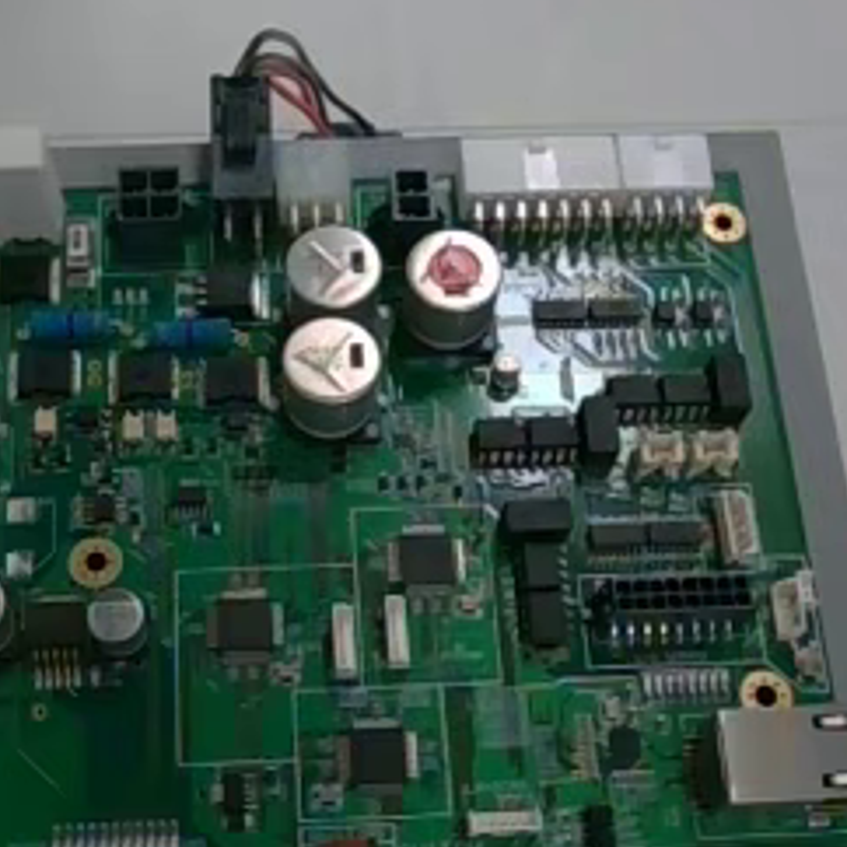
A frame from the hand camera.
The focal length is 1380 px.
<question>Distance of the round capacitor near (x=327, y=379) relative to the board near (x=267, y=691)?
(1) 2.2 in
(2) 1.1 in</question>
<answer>(1)</answer>
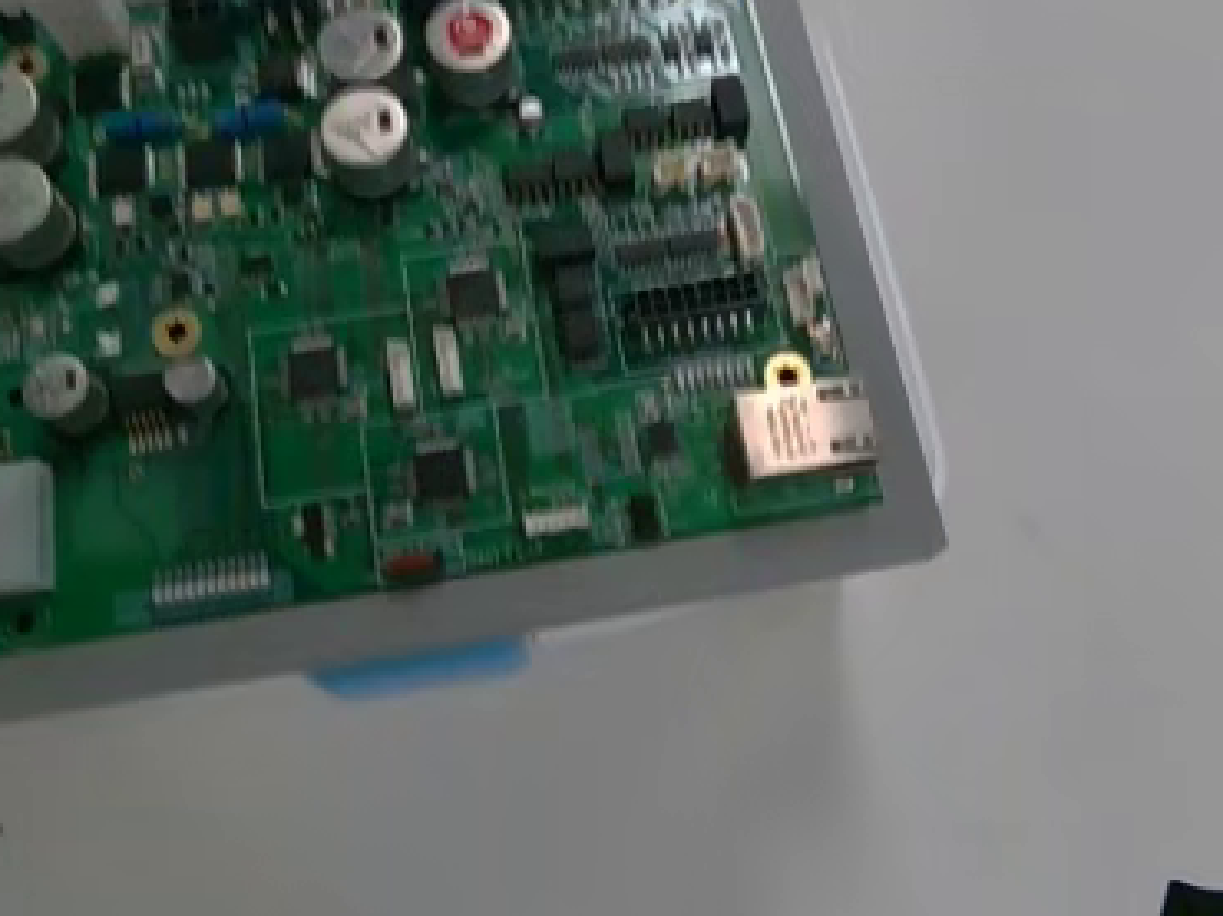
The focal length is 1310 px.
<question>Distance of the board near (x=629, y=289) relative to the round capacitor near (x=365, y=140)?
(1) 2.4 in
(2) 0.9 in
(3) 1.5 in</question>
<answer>(1)</answer>
